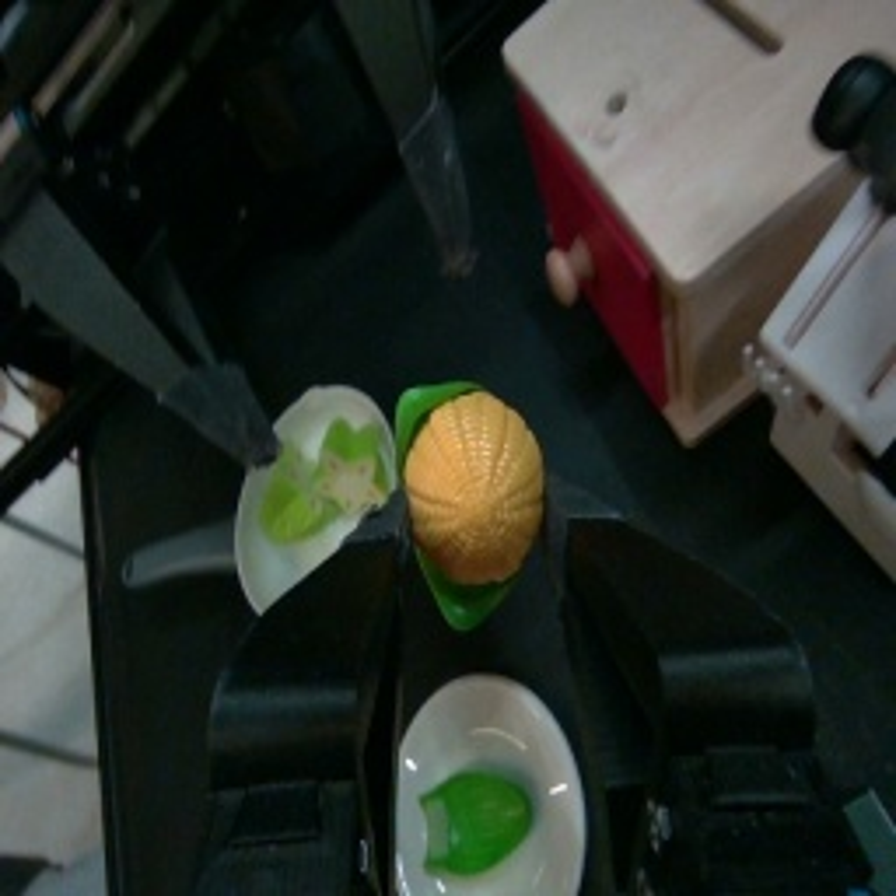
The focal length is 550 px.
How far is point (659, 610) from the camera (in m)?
0.085
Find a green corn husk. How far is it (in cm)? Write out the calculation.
Pixel: (474, 820)
Edge pixels: (428, 822), (530, 822)
Span in the image = 530 - 428 = 102 px
True span ≈ 4.5 cm
Depth = focal length × true span / span in the image = 550 × 4.5 / 102 = 24.3 cm
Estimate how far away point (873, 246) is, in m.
0.150
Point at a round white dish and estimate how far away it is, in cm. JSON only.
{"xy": [491, 722], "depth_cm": 24.8}
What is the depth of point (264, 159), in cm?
41.2
